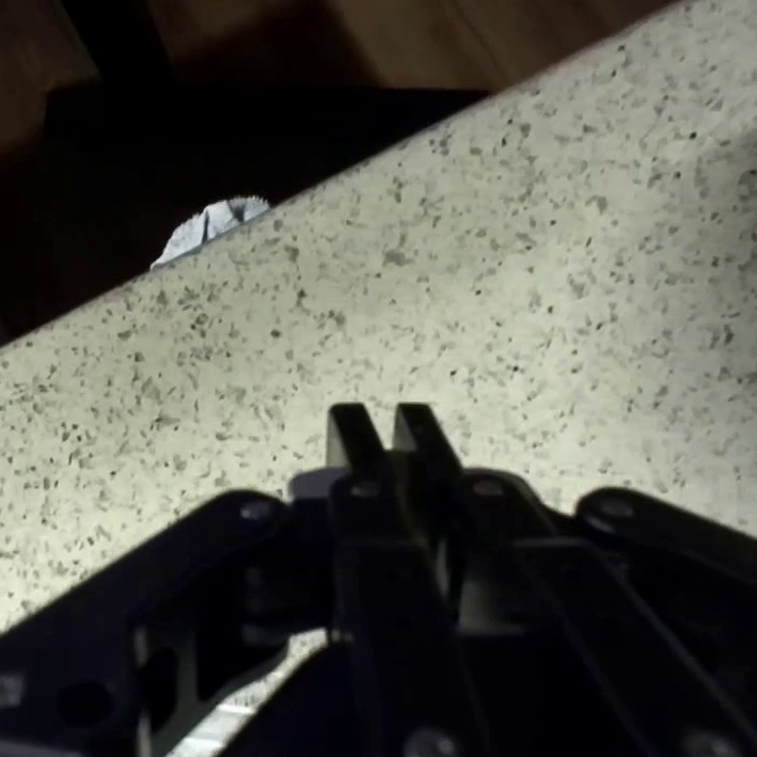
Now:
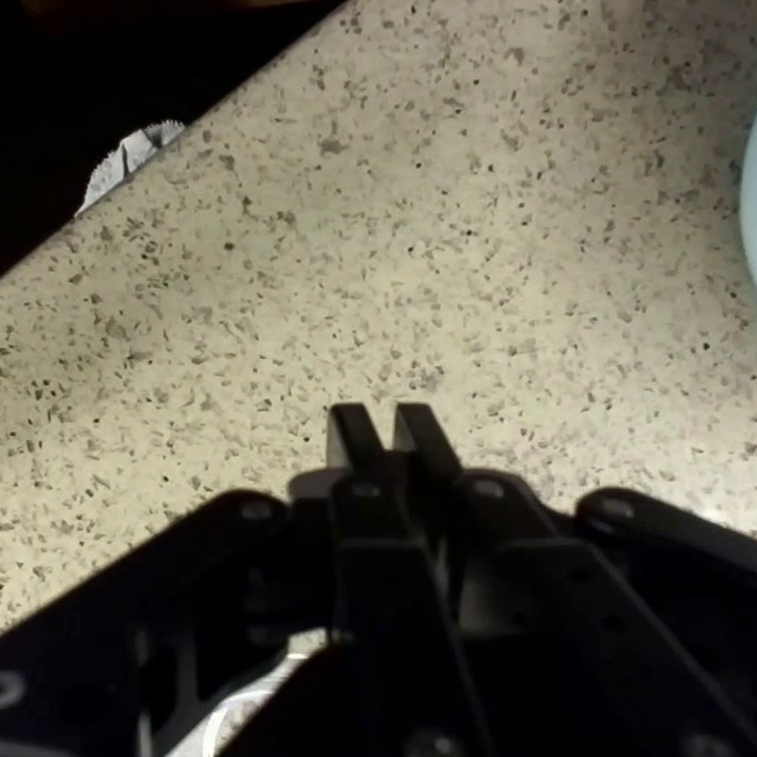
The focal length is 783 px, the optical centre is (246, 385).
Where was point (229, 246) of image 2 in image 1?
[275, 333]
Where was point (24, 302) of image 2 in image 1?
[71, 346]
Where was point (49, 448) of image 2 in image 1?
[63, 490]
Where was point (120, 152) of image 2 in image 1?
[203, 217]
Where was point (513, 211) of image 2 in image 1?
[564, 357]
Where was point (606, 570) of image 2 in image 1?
on the gripper
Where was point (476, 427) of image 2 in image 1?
hidden
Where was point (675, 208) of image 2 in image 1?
[735, 387]
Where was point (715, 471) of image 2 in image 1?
hidden
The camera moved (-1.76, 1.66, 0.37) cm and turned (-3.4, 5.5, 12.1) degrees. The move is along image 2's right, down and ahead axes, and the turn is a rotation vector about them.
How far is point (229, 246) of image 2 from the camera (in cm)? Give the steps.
In image 1: (275, 333)
Lens distortion: small
With the camera's turn undone = (275, 333) rotated by (3.4, -5.5, -12.1) degrees = (184, 289)
Parallax in x = 184 - 229 = -45 px
Pixels from centre = 184 - 246 = -62 px
Depth = (focal length * move right - pixels from centre * move ahead) / parallax = (783 * (-1.76) - (-62) * 0.37) / (-45) = (-1378.08 - (-22.94)) / (-45) = -1355.14 / (-45) = 30.1 cm
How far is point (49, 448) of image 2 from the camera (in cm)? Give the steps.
In image 1: (63, 490)
Lens distortion: small
With the camera's turn undone = (63, 490) rotated by (3.4, -5.5, -12.1) degrees = (6, 490)
Parallax in x = 6 - 49 = -43 px
Pixels from centre = 6 - 246 = -240 px
Depth = (focal length * move right - pixels from centre * move ahead) / parallax = (783 * (-1.76) - (-240) * 0.37) / (-43) = (-1378.08 - (-88.8)) / (-43) = -1289.28 / (-43) = 30.0 cm
